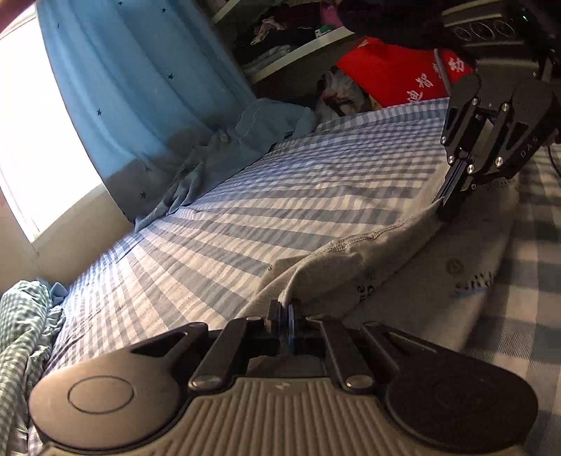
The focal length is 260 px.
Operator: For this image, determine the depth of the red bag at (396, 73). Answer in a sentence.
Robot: In camera coordinates, the red bag at (396, 73) has a depth of 56.2 centimetres.
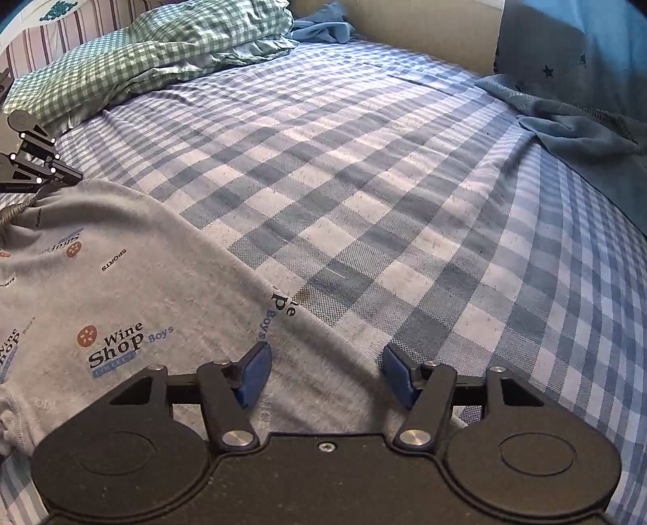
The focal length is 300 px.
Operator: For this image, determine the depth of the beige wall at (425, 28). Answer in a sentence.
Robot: In camera coordinates, the beige wall at (425, 28) has a depth of 63.8 centimetres.
